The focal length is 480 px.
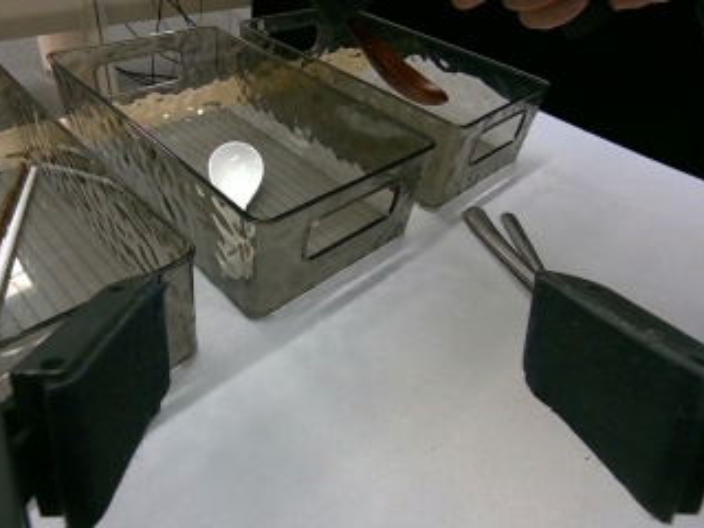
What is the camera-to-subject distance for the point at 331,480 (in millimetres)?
224

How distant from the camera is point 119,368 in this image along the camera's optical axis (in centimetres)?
7.0

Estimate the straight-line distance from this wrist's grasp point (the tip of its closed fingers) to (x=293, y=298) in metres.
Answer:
0.189

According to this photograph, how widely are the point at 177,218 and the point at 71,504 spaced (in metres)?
0.254

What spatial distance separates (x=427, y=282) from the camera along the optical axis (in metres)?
0.336

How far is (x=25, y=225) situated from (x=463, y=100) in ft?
1.352

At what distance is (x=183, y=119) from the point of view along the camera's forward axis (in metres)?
0.441

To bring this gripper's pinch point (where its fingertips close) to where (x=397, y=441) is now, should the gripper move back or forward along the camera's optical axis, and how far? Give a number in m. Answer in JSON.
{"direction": "forward", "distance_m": 0.132}

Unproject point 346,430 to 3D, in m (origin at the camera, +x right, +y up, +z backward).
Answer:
(-0.003, -0.085, -0.244)

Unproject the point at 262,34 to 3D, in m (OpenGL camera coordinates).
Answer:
(-0.093, 0.239, -0.489)

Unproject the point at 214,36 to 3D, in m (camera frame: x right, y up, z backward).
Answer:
(-0.128, 0.211, -0.431)

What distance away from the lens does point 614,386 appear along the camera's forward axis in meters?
0.078

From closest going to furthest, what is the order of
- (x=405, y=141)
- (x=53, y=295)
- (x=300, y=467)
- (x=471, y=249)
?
(x=300, y=467) → (x=53, y=295) → (x=405, y=141) → (x=471, y=249)

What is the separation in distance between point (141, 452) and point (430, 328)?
179mm

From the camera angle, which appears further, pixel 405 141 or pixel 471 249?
pixel 471 249

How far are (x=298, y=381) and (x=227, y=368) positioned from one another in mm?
39

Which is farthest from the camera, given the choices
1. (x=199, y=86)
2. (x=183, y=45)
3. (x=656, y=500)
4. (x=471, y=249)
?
(x=199, y=86)

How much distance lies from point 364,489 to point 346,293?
0.125 m

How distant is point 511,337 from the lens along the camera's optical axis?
31.2 cm

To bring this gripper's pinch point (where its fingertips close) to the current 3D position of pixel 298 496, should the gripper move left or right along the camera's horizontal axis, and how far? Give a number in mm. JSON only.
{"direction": "left", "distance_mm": 24}

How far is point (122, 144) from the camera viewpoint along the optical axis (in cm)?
31.0

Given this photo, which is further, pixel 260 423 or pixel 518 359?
pixel 518 359

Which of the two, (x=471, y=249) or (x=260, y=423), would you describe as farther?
(x=471, y=249)

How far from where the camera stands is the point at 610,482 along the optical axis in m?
0.251

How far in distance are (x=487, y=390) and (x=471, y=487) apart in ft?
0.196

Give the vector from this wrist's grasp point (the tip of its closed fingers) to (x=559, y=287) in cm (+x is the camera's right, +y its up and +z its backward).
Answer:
(3.7, 0.3, 2.5)

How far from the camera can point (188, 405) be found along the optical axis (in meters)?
0.236
